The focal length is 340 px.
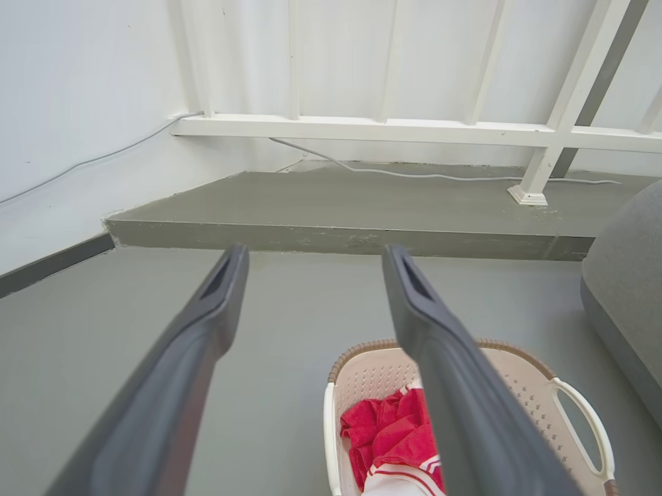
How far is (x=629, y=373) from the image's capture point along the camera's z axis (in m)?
0.533

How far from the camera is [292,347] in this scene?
592mm

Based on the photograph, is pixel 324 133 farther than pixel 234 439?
Yes

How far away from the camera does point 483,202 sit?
2.797ft

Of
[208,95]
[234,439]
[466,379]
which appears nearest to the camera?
[466,379]

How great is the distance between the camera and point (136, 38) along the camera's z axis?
1.862 feet

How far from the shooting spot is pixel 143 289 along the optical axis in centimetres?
66.2

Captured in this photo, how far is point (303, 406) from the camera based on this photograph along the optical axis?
51.7cm

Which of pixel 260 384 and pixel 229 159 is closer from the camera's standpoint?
pixel 260 384

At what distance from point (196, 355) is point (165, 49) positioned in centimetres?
74.3

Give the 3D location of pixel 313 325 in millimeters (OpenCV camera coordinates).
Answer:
(-34, 143, 628)

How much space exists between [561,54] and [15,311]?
4.520ft

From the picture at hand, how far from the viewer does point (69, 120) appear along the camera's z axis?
55.9 cm

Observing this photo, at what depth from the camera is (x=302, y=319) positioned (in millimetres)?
636

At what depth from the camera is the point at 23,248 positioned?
61.0 centimetres

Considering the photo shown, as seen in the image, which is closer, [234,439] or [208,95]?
[234,439]

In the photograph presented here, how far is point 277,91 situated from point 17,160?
560 millimetres

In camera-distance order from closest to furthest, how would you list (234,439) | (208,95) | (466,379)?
(466,379)
(234,439)
(208,95)

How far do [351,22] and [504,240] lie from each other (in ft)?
1.957

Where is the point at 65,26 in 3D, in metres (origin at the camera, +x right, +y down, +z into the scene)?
(-0.432, -0.363, 0.484)

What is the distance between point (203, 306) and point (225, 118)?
72.9 centimetres

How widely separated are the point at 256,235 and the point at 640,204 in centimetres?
67.3

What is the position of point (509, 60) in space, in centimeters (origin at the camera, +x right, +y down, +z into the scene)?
(45.6, -48.2, 86.6)
